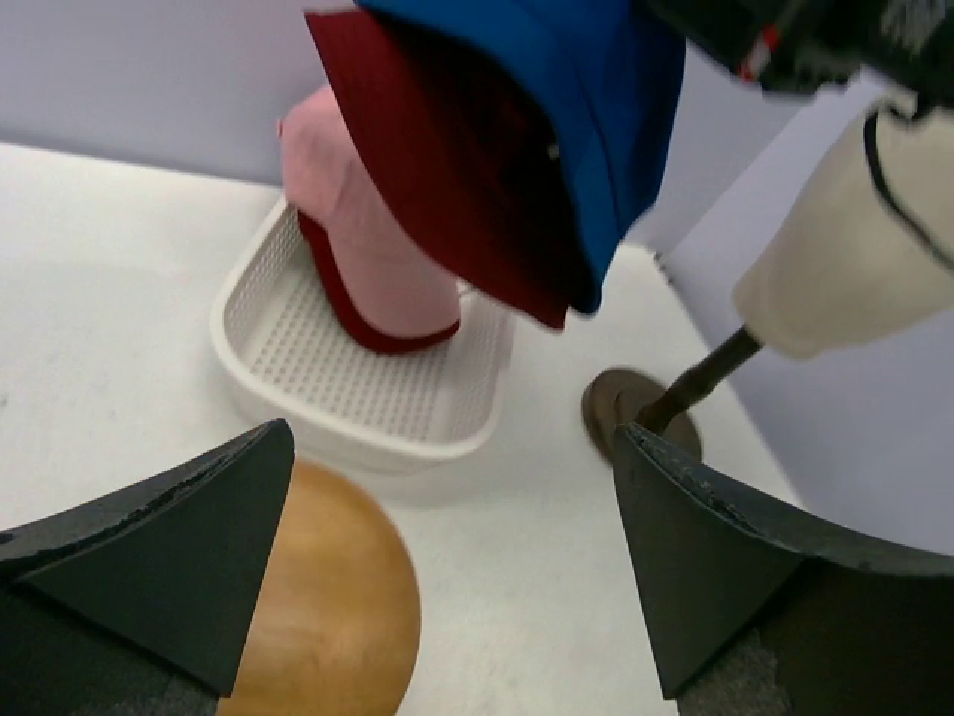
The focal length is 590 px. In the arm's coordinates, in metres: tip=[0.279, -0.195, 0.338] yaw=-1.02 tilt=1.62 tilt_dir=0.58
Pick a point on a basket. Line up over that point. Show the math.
Basket: pixel (368, 410)
Where the gripper would land: (348, 567)
Error right in the picture ≈ 0.044 m
Error up in the picture ≈ 0.237 m
Picture right, in the arm's axes = (cos(yaw), sin(yaw)) = (cos(-1.02), sin(-1.02)) = (0.523, -0.852)
Picture up, in the arm's axes = (-sin(yaw), cos(yaw)) = (0.852, 0.523)
Move = error right × picture right + error up × picture up = 0.044 × (0.523, -0.852) + 0.237 × (0.852, 0.523) = (0.225, 0.086) m
Goal = tip + move = (0.279, -0.195) + (0.225, 0.086) = (0.504, -0.109) m
Length of the move = √(0.225² + 0.086²) = 0.241 m
Already lined up (within 0.02 m)? 0.241 ≥ 0.02, so no
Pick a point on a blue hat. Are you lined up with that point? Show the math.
Blue hat: pixel (601, 66)
Where the gripper would land: (348, 567)
Error right in the picture ≈ 0.051 m
Error up in the picture ≈ 0.208 m
Picture right, in the arm's axes = (cos(yaw), sin(yaw)) = (cos(-1.02), sin(-1.02)) = (0.523, -0.852)
Picture up, in the arm's axes = (-sin(yaw), cos(yaw)) = (0.852, 0.523)
Move = error right × picture right + error up × picture up = 0.051 × (0.523, -0.852) + 0.208 × (0.852, 0.523) = (0.204, 0.065) m
Goal = tip + move = (0.279, -0.195) + (0.204, 0.065) = (0.483, -0.130) m
Length of the move = √(0.204² + 0.065²) = 0.214 m
Lined up (within 0.02 m)? 0.214 ≥ 0.02, so no
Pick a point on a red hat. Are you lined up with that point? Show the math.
Red hat: pixel (452, 140)
Where the gripper would land: (348, 567)
Error right in the picture ≈ -0.001 m
Error up in the picture ≈ 0.188 m
Picture right, in the arm's axes = (cos(yaw), sin(yaw)) = (cos(-1.02), sin(-1.02)) = (0.523, -0.852)
Picture up, in the arm's axes = (-sin(yaw), cos(yaw)) = (0.852, 0.523)
Move = error right × picture right + error up × picture up = -0.001 × (0.523, -0.852) + 0.188 × (0.852, 0.523) = (0.160, 0.099) m
Goal = tip + move = (0.279, -0.195) + (0.160, 0.099) = (0.439, -0.096) m
Length of the move = √(0.160² + 0.099²) = 0.188 m
Lined up (within 0.02 m)? 0.188 ≥ 0.02, so no
